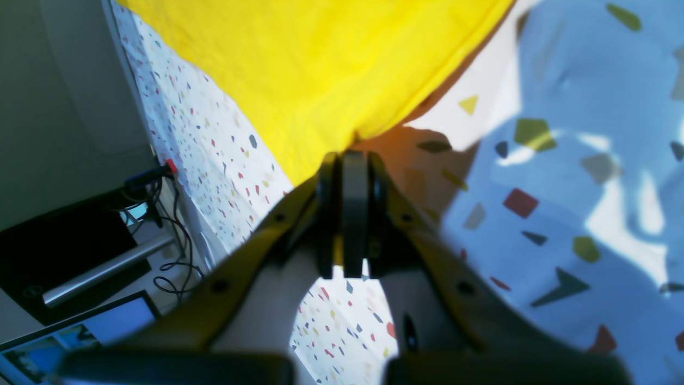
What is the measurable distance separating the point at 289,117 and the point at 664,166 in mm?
182

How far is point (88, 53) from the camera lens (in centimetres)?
55.8

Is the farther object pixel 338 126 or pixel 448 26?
pixel 338 126

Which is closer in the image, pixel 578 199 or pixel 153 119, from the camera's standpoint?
pixel 578 199

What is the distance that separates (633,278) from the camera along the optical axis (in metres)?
0.09

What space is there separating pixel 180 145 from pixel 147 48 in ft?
0.50

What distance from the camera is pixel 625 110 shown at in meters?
0.07

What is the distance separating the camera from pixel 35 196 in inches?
24.72

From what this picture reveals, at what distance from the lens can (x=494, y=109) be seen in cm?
9.9

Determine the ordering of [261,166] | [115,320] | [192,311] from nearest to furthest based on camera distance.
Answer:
[192,311]
[261,166]
[115,320]

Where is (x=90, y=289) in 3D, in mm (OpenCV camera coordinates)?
(-929, 358, 1098)

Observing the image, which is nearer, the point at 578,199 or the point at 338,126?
the point at 578,199

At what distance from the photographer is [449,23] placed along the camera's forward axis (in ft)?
0.32

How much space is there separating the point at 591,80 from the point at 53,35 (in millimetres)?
757

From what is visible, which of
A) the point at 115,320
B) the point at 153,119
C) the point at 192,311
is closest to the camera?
the point at 192,311

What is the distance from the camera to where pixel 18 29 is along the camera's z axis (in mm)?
485

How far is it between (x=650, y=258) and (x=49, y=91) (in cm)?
81.7

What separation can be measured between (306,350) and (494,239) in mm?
376

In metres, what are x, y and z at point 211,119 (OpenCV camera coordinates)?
(-0.144, -0.081, 0.330)

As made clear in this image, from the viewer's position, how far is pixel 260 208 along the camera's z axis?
1.059ft

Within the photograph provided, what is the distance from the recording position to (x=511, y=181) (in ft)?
0.34

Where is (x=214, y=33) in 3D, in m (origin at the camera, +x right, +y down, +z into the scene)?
(-0.103, -0.129, 0.241)

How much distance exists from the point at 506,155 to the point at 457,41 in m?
0.04
